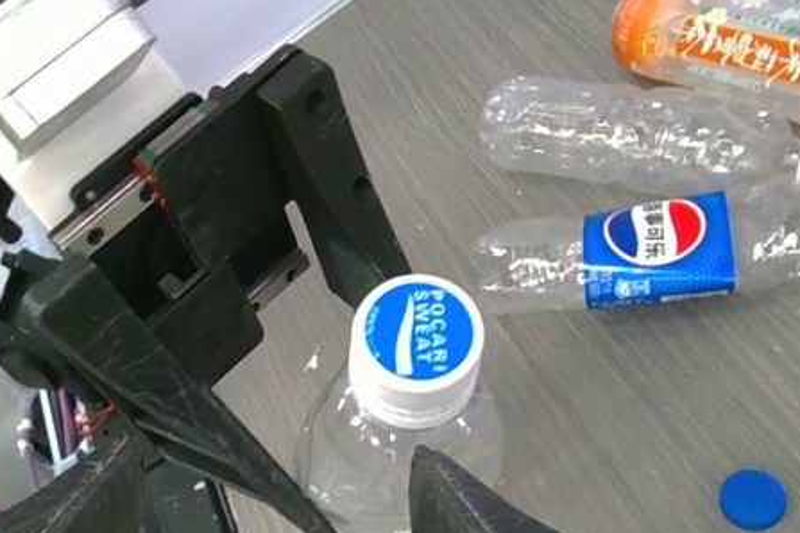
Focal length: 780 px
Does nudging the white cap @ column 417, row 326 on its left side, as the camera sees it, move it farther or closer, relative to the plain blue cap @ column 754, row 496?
closer
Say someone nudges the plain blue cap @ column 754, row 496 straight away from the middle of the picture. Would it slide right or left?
right
